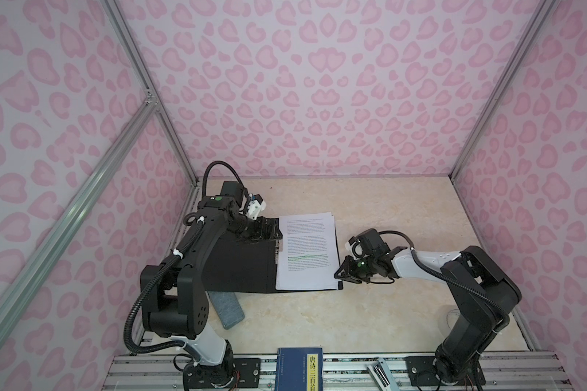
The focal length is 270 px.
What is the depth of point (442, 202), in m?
1.145
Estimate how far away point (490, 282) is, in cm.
50.8
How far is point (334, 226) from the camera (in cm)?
105.4
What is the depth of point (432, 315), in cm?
85.5
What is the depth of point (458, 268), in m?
0.502
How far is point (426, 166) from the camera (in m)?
1.231
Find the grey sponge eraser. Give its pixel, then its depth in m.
(230, 314), 0.826 m
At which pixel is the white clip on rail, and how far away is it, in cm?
(378, 367), 73.7 cm
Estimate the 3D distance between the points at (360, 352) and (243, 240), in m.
0.472
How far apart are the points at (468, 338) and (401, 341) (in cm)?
28.8
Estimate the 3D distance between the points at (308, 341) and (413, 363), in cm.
30.0
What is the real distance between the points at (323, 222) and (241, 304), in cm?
41.7
